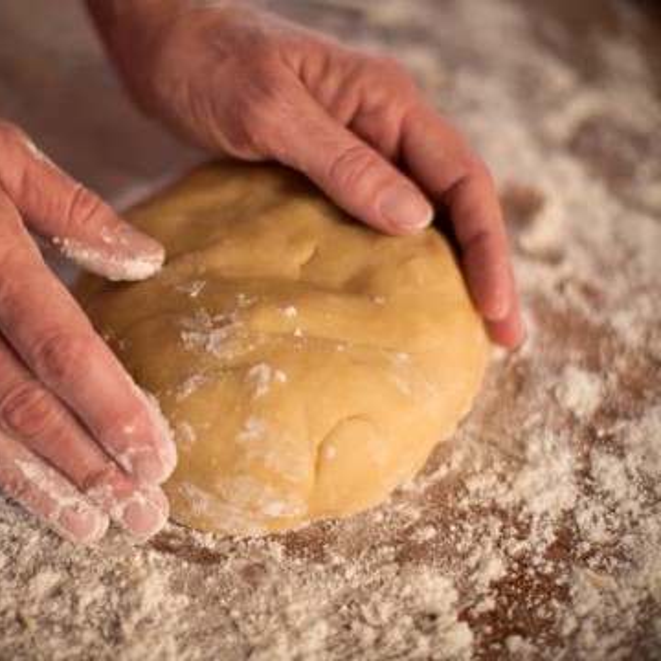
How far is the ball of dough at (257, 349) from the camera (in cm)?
54.4
